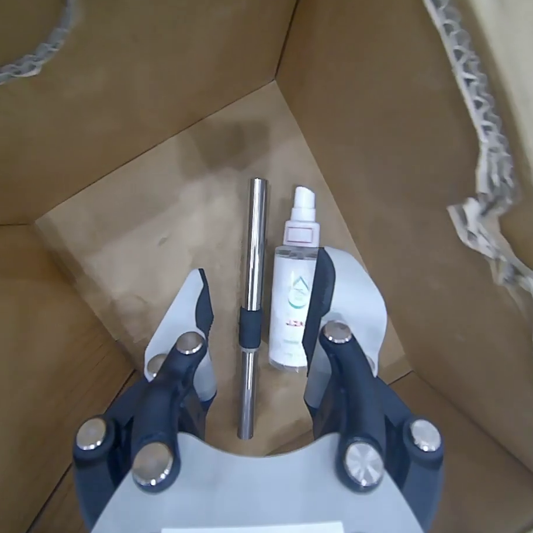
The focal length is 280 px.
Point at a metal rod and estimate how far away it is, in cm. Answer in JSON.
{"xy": [255, 231], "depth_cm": 21.9}
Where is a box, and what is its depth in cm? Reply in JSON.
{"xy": [402, 153], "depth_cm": 12.5}
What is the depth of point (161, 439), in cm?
6.3
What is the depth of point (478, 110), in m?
0.08
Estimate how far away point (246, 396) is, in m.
0.24
